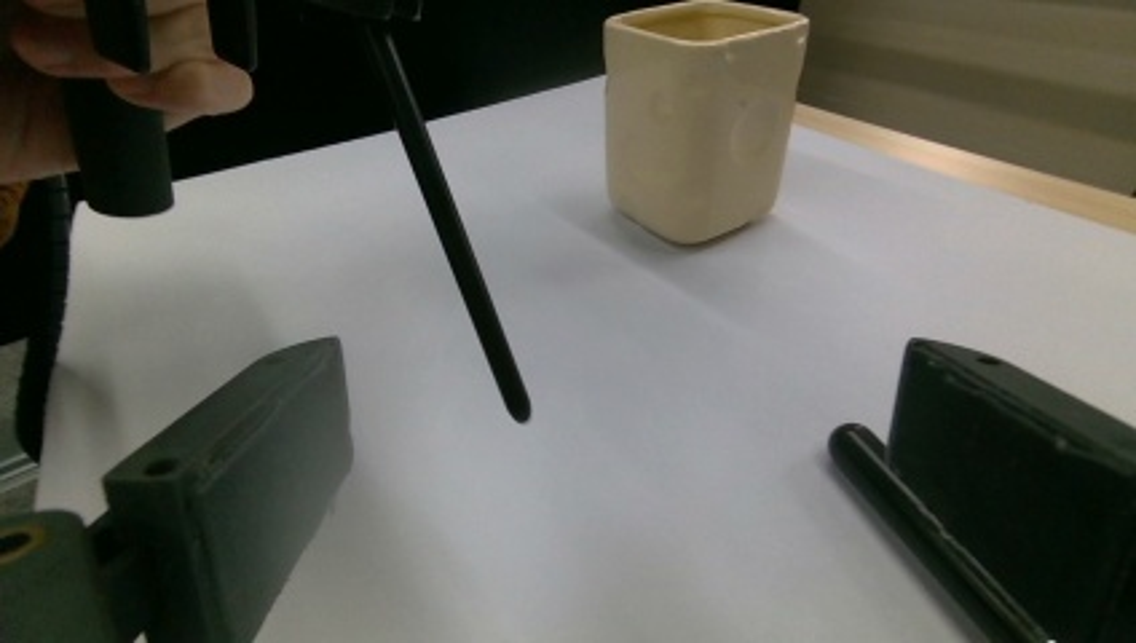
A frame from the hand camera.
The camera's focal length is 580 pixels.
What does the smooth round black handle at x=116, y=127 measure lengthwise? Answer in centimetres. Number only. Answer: 3.8
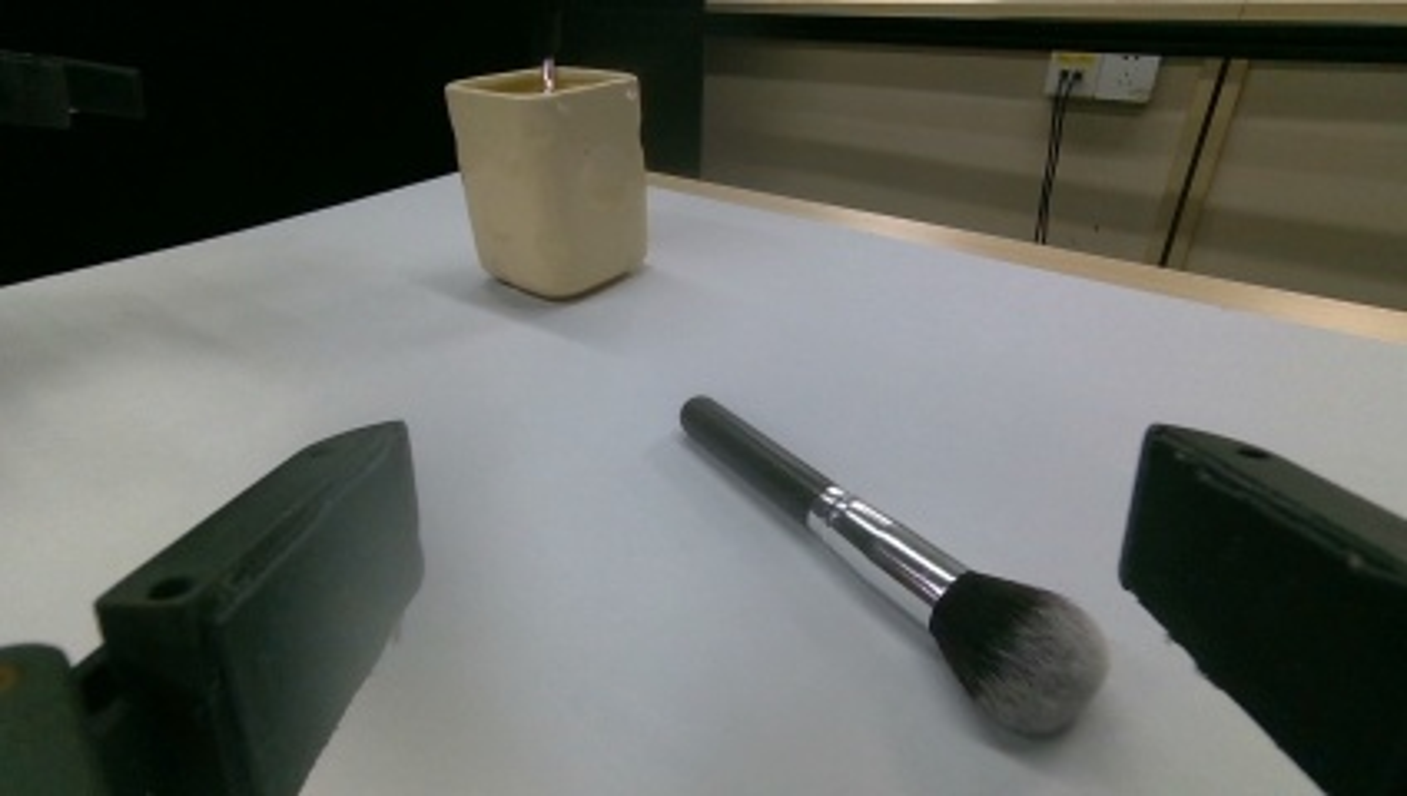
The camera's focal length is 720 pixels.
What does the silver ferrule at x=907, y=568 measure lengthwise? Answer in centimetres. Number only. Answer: 4.6
